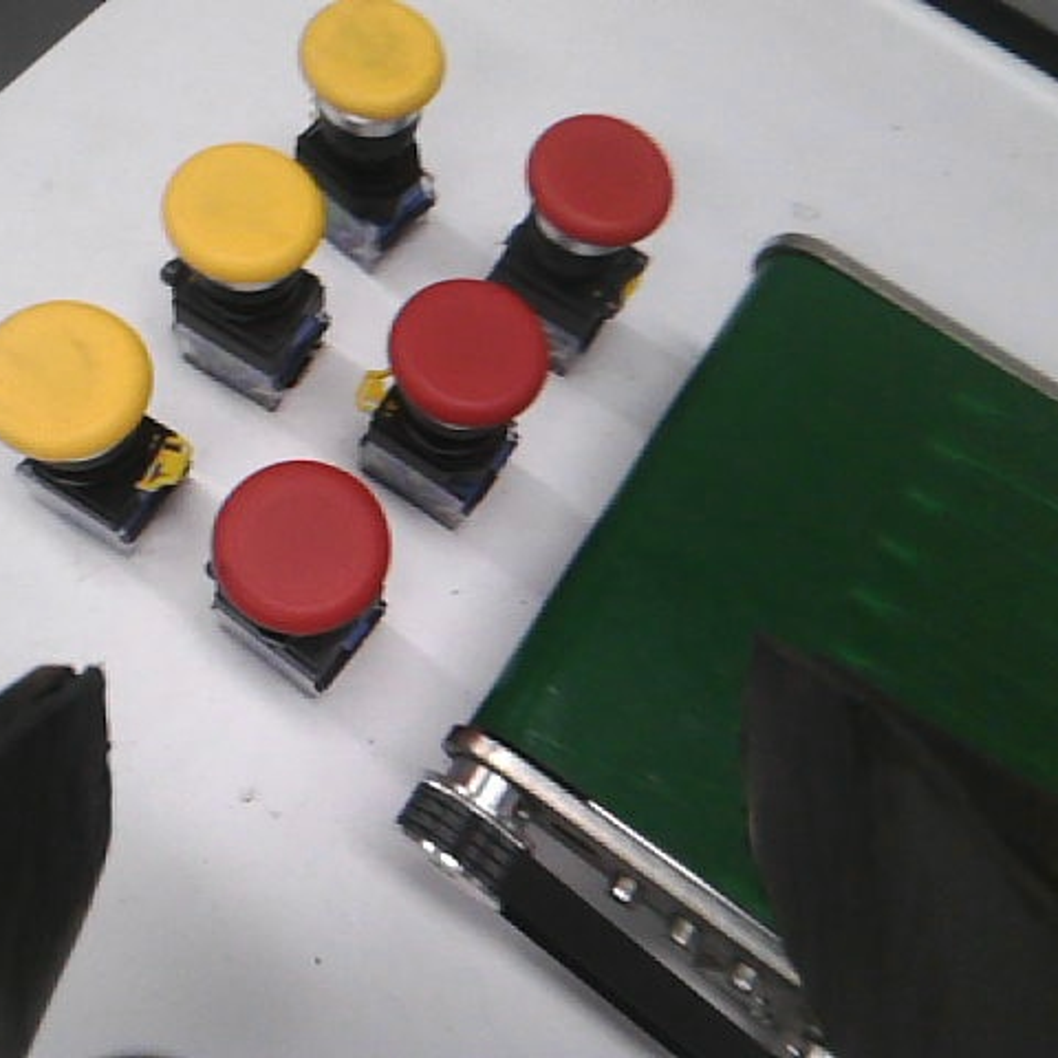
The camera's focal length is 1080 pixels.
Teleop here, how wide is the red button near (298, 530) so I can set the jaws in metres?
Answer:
0.037
